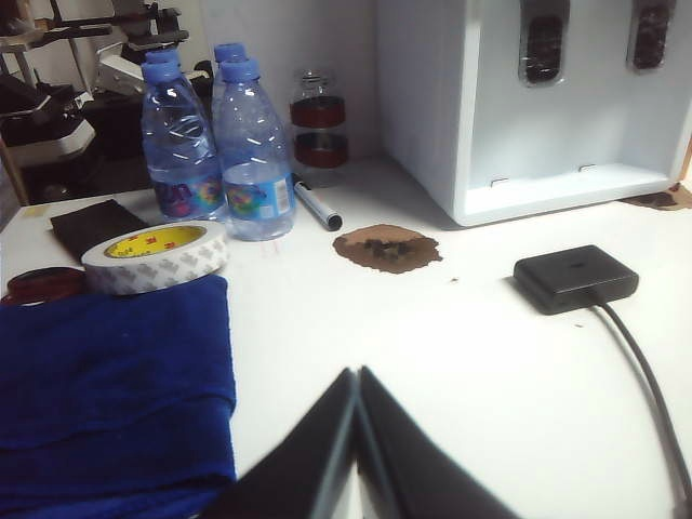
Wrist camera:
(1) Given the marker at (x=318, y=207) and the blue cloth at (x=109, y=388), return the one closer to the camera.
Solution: The blue cloth is the nearer one.
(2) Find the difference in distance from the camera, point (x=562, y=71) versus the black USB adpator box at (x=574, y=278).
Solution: That's about 3.5 in.
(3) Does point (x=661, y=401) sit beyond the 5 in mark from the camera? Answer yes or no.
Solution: yes
